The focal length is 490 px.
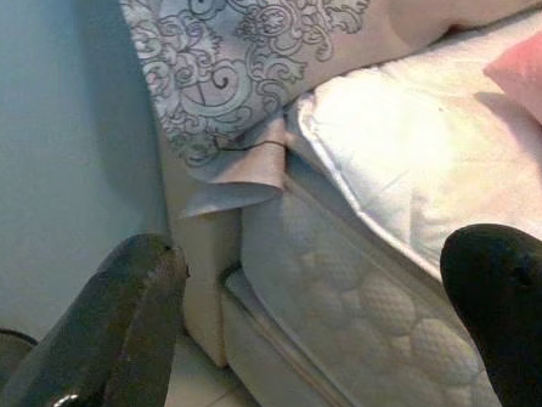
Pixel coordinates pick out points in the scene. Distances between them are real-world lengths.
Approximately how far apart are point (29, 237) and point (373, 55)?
0.52m

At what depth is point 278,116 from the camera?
528 mm

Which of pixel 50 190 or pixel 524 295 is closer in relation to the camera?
pixel 524 295

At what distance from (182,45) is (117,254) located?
413mm

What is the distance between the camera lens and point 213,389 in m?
0.87

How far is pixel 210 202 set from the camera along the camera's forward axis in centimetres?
59.3

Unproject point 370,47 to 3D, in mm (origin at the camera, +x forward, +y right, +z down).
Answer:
(547, 110, -171)

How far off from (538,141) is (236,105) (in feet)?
0.96

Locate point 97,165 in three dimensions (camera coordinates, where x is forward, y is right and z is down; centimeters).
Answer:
(70.0, -24.3, -5.2)

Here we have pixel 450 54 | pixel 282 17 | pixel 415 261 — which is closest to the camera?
pixel 415 261

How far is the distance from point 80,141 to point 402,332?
47.9cm

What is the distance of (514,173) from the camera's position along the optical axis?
43.2 centimetres

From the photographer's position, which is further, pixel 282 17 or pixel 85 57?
pixel 85 57

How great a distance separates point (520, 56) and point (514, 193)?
135 mm

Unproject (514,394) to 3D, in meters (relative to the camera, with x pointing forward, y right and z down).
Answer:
(0.079, 0.040, 0.032)

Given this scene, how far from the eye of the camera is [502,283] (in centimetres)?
8.2

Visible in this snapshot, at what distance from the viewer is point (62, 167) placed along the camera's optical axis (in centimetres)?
67.1

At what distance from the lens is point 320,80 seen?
0.53 meters

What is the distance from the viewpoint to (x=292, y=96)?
524 millimetres

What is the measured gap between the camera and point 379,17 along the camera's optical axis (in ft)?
1.77

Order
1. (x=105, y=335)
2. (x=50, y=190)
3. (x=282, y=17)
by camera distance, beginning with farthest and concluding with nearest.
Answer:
(x=50, y=190) > (x=282, y=17) > (x=105, y=335)

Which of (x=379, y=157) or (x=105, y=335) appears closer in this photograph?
(x=105, y=335)

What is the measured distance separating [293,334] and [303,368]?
0.05 metres
